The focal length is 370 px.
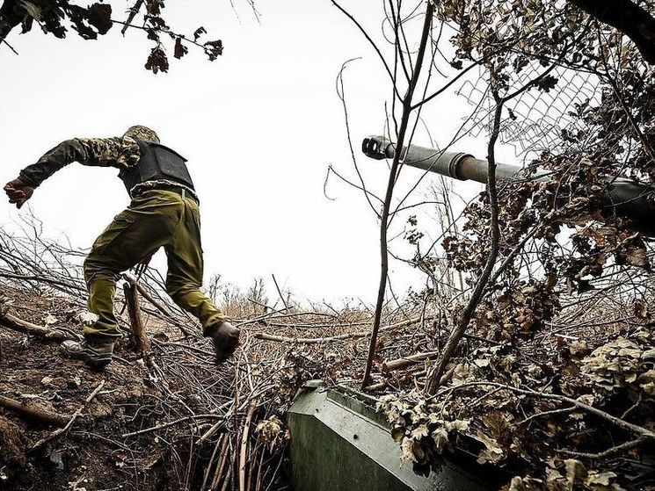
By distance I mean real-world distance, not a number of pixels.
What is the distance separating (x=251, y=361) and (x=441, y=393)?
8.60 feet

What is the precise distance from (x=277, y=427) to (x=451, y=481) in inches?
60.9

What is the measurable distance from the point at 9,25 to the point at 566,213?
6.07 ft

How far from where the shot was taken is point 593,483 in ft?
2.43

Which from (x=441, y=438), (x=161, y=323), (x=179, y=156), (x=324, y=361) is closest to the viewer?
(x=441, y=438)

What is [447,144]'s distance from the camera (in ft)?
5.06

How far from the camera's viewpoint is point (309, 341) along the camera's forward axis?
11.4 feet

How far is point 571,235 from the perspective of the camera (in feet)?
4.91

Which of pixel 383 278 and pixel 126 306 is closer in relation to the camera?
pixel 383 278

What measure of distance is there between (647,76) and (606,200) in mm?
500

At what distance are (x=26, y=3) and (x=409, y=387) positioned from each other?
2125 millimetres

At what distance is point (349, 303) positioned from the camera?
515 centimetres

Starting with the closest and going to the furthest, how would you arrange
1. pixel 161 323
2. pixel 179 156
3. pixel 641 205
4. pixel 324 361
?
pixel 641 205 → pixel 324 361 → pixel 179 156 → pixel 161 323

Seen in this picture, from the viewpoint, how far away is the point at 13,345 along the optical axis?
2.66 metres

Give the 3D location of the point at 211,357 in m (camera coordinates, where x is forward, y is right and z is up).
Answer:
(3.57, -1.12, -1.09)

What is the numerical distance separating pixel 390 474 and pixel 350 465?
360mm

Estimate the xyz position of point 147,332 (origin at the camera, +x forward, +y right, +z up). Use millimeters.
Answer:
(3658, -1779, -860)

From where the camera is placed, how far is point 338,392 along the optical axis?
207 cm

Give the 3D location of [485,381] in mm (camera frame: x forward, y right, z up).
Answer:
(1235, 527, -454)

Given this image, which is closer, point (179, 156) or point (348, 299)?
point (179, 156)

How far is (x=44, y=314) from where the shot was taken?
3.30m

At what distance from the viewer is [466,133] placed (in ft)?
4.90
